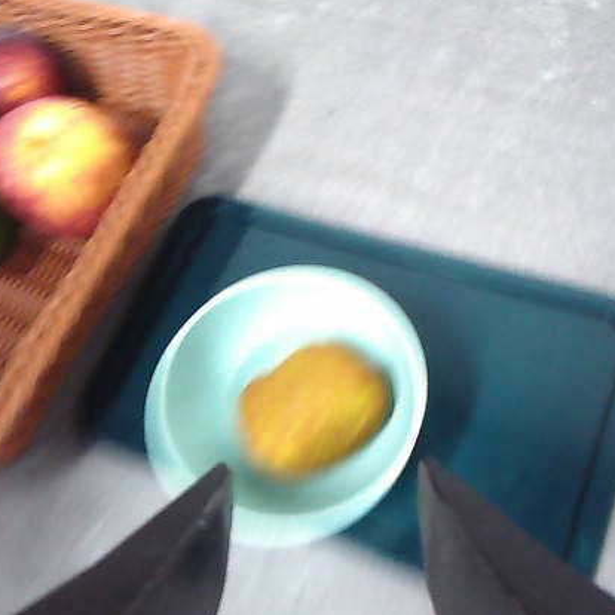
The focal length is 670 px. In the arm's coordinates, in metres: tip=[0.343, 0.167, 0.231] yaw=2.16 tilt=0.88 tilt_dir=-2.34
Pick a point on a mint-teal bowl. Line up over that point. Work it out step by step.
Mint-teal bowl: pixel (190, 416)
Going straight down, the gripper lands at: (433, 598)
Error right in the picture ≈ -0.101 m
Error up in the picture ≈ 0.074 m
Picture right, in the arm's axes = (cos(yaw), sin(yaw)) = (cos(2.16), sin(2.16)) = (-0.556, 0.831)
Picture up, in the arm's axes = (-sin(yaw), cos(yaw)) = (-0.831, -0.556)
Move = error right × picture right + error up × picture up = -0.101 × (-0.556, 0.831) + 0.074 × (-0.831, -0.556) = (-0.005, -0.125) m
Goal = tip + move = (0.343, 0.167) + (-0.005, -0.125) = (0.338, 0.042) m
Distance to move = √((-0.005)² + (-0.125)²) = 0.125 m
Already lined up (within 0.02 m)? 0.125 ≥ 0.02, so no
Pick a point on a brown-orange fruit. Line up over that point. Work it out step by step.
Brown-orange fruit: pixel (314, 410)
Going straight down, the gripper lands at: (433, 598)
Error right in the picture ≈ -0.041 m
Error up in the picture ≈ 0.072 m
Picture right, in the arm's axes = (cos(yaw), sin(yaw)) = (cos(2.16), sin(2.16)) = (-0.556, 0.831)
Picture up, in the arm's axes = (-sin(yaw), cos(yaw)) = (-0.831, -0.556)
Move = error right × picture right + error up × picture up = -0.041 × (-0.556, 0.831) + 0.072 × (-0.831, -0.556) = (-0.037, -0.074) m
Goal = tip + move = (0.343, 0.167) + (-0.037, -0.074) = (0.306, 0.093) m
Distance to move = √((-0.037)² + (-0.074)²) = 0.083 m
Already lined up (within 0.02 m)? 0.083 ≥ 0.02, so no
